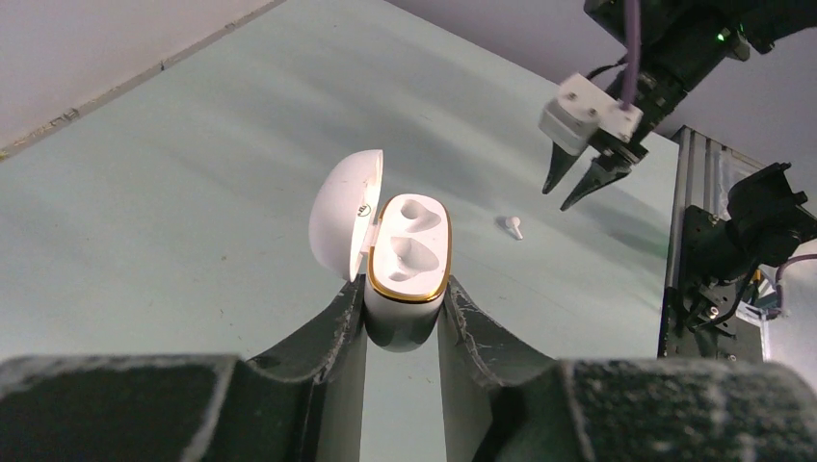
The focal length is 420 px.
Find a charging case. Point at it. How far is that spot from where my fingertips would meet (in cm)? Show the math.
Where the fingertips would meet: at (406, 284), depth ≈ 14.9 cm
Charging case: at (404, 241), depth ≈ 12.1 cm
Forward = object depth − fingertip depth = 12.1 − 14.9 = -2.8 cm
Right of the fingertips ≈ 0.0 cm
Down from the fingertips ≈ -1.6 cm
Total distance = √(forward² + right² + down²) = √((-2.8)² + 0.0² + (-1.6)²) = 3.2 cm
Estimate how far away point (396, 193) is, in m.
0.520
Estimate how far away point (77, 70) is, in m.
0.472
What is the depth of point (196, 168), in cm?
46.7
